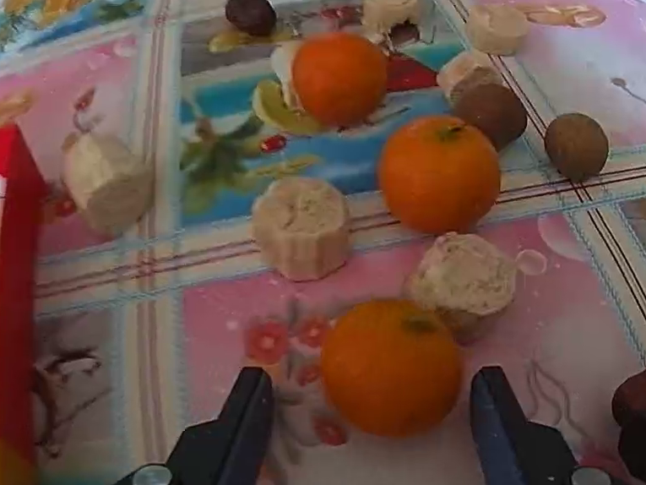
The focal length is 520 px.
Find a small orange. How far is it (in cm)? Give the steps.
Pixel: (390, 363)
Opposite edges: (320, 367), (461, 367)
Size in pixels = 461 − 320 = 141 px
Physical size ≈ 3.0 cm
Distance = focal length × physical size ÷ size in pixels = 520 × 3.0 ÷ 141 = 11.1 cm
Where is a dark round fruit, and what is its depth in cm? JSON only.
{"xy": [249, 12], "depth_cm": 20.9}
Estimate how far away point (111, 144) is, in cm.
15.1
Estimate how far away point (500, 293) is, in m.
0.13
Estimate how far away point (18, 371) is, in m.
0.12
